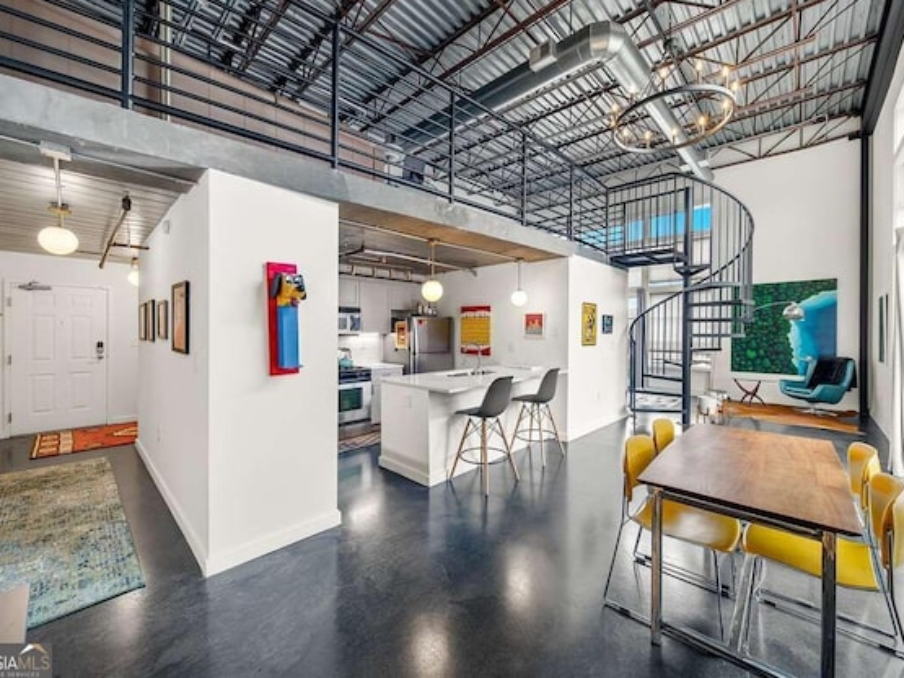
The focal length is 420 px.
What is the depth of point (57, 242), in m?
2.54
